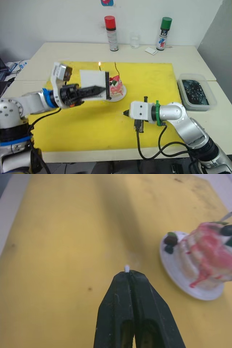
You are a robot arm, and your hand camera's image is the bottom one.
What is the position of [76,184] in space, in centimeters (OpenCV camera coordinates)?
(-6.8, -12.9, 24.3)

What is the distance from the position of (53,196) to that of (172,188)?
0.306 metres

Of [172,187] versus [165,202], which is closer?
[165,202]

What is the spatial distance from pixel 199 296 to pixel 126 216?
0.545 ft

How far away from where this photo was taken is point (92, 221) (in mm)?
211

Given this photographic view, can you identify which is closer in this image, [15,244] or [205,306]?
[15,244]

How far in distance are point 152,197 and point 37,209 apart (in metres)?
0.232

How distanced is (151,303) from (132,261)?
136 mm

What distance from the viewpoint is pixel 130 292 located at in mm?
74

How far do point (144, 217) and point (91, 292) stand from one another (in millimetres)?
173

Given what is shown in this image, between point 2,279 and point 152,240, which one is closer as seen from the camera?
point 2,279

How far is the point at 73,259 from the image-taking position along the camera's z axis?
171 millimetres

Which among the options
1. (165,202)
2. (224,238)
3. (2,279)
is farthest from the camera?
(165,202)

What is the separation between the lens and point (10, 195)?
7.47 inches

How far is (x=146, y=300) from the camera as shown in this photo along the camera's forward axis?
0.212 feet

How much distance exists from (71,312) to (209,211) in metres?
0.420

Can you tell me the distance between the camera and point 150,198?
0.303 metres

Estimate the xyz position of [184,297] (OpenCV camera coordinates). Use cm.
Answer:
(10.0, 5.6, 20.3)

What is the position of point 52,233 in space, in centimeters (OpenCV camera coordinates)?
(-8.1, -3.3, 18.0)

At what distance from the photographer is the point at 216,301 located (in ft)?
0.731

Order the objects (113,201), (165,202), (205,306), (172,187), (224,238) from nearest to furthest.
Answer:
(224,238) < (205,306) < (113,201) < (165,202) < (172,187)

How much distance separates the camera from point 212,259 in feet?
0.552

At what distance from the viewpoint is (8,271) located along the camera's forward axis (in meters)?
0.142
